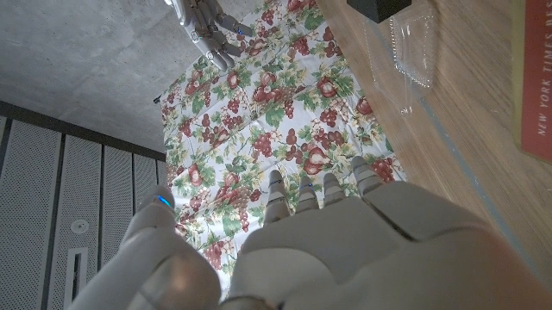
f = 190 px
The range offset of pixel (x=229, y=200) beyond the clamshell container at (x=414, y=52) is 43cm.
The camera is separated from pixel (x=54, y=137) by 114cm.
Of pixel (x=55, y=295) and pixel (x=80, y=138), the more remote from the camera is pixel (x=80, y=138).
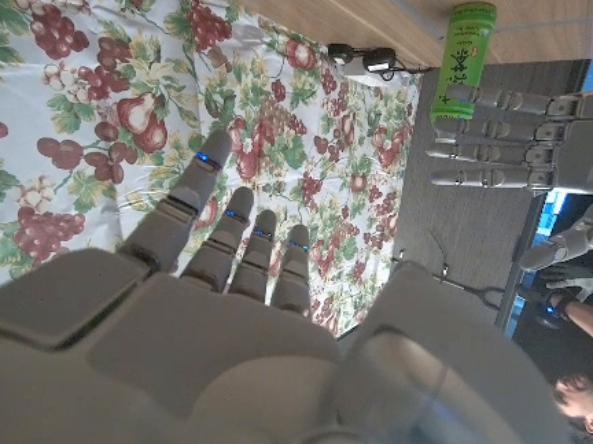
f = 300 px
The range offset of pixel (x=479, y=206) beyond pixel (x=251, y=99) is 132cm.
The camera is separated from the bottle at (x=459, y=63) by 48cm.
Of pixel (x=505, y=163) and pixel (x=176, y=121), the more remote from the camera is pixel (x=176, y=121).
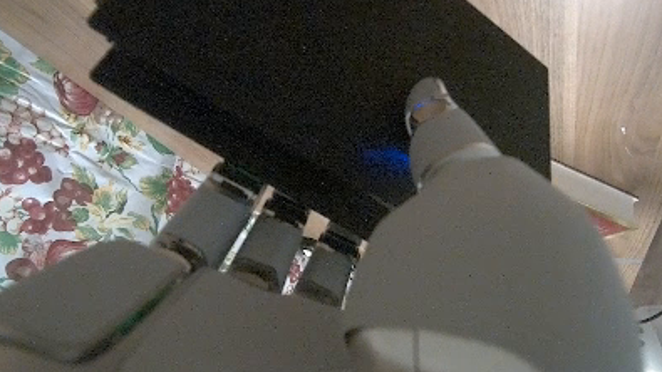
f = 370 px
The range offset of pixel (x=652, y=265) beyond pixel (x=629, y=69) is 77cm.
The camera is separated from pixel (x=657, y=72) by 29cm.
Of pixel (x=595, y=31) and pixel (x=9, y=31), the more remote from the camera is pixel (x=9, y=31).
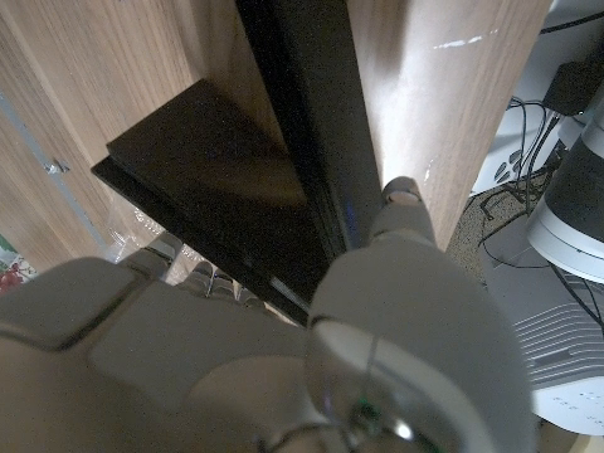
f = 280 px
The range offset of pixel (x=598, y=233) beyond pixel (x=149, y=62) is 18cm.
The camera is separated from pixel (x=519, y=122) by 75cm.
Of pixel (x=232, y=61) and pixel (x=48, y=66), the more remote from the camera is pixel (x=48, y=66).
